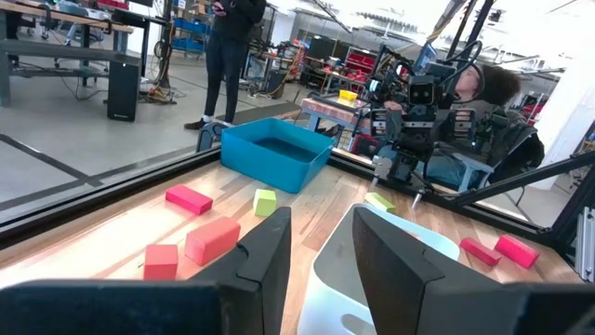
Which way must you shift to be aligned with the blue tray at <275, 161>: left or right? Use a full sentence.

To reach the blue tray at <275, 161>, the hand has to go left.

If the end effector travels 0.3 meters straight along where it's pointed, does it stop short of the orange-red block at <211, 240>? Write 1 for yes and 0 for no.

0

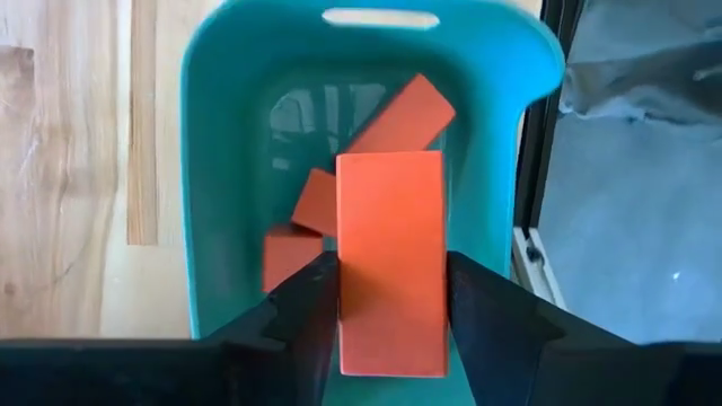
Which way must you shift to be aligned with the orange-red block at <417, 114>: left or right? Use a full sentence.

To reach the orange-red block at <417, 114>, the hand has to go right.

If the end effector travels 0.2 meters straight along where it's pointed, does it stop short of the orange-red block at <417, 114>? Write 1 for yes and 0 for no.

0

